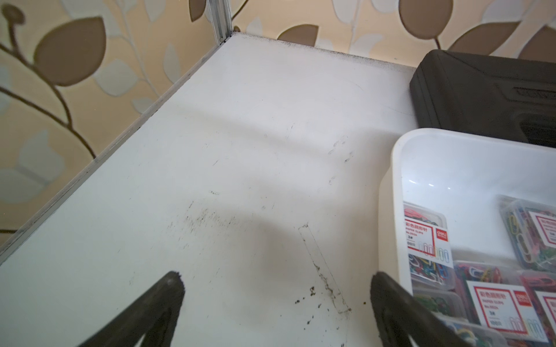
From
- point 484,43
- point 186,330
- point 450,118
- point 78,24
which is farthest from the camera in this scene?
point 484,43

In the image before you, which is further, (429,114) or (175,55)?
(175,55)

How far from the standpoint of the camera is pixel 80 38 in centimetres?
26.4

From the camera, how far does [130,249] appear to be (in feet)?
0.682

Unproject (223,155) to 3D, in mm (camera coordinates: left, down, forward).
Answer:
(76, -23, 274)

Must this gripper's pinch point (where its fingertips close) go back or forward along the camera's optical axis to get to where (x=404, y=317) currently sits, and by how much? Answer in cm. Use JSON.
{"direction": "back", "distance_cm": 2.5}

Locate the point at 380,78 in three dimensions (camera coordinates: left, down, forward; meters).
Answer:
(-0.197, -0.168, 0.371)

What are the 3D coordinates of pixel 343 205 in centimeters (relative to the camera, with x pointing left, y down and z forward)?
(-7.9, 3.7, 23.4)

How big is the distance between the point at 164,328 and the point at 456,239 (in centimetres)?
27.1

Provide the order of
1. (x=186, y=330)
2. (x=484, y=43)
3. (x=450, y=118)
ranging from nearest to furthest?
(x=186, y=330), (x=450, y=118), (x=484, y=43)

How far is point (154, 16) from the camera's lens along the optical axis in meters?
0.346

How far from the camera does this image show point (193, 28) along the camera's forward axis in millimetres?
430

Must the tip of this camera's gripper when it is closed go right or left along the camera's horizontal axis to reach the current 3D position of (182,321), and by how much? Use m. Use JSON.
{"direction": "left", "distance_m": 0.086}

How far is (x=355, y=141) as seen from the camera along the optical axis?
28.8cm

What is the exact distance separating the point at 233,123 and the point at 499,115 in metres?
0.337

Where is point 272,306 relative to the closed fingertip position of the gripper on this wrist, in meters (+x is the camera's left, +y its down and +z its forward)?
(0.004, 0.067, 0.086)

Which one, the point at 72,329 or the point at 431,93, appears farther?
the point at 431,93

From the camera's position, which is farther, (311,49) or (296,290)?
(311,49)

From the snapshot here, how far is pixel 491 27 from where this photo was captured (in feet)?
1.110

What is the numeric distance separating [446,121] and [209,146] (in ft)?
1.017

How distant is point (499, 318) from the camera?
0.152m

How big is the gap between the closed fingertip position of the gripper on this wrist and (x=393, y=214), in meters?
0.114

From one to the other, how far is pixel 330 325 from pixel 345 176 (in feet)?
0.507

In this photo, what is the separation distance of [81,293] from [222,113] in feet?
0.857

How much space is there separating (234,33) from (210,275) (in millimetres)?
536

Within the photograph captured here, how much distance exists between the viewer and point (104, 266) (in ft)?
0.655

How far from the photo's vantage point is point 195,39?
445 millimetres
